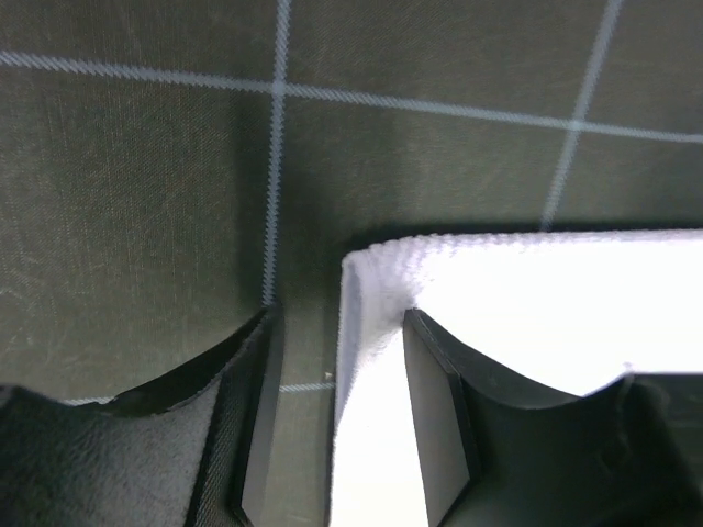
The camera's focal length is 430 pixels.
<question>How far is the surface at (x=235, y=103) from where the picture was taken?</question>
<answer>12.3 centimeters.</answer>
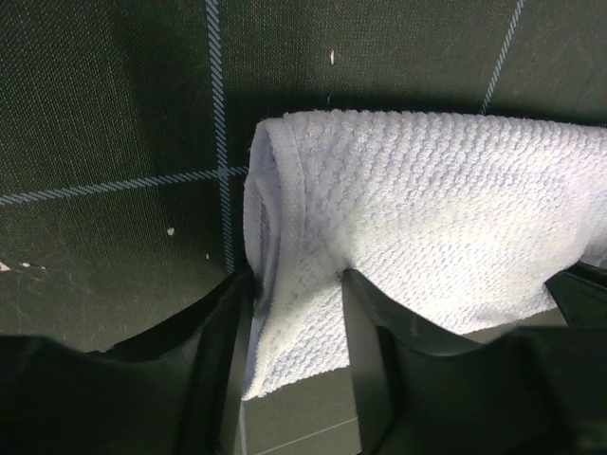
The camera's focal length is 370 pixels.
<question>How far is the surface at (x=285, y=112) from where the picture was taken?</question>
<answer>11.8 centimeters.</answer>
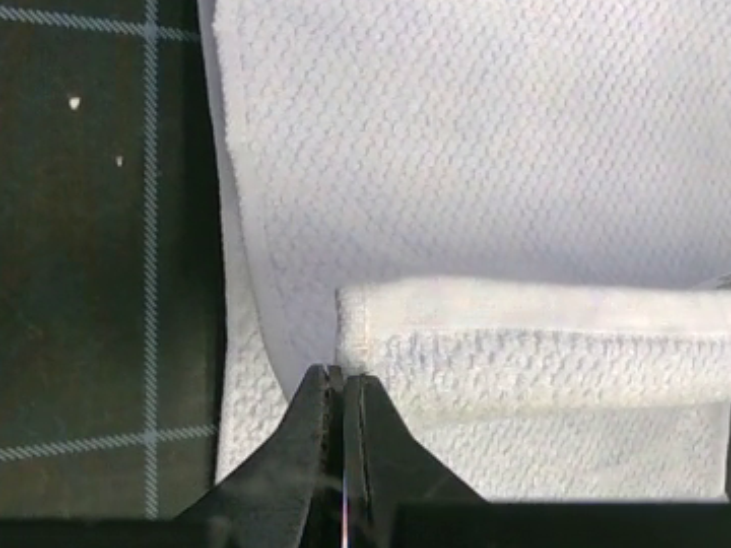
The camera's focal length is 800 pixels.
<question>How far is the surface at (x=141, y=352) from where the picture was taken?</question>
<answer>21.4 centimeters.</answer>
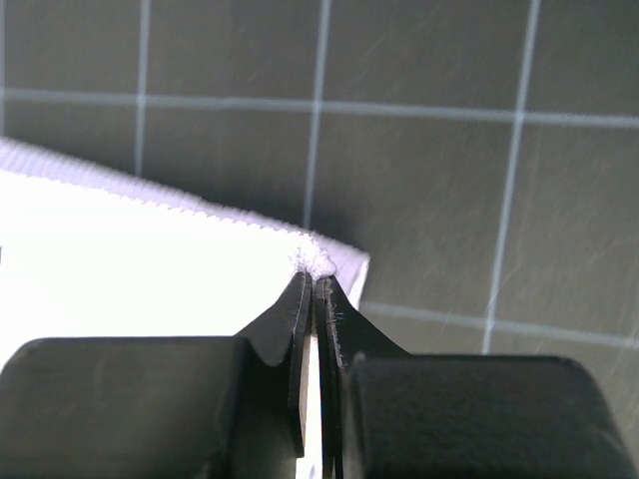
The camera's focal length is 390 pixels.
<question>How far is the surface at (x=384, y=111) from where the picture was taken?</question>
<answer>20.7 centimeters.</answer>
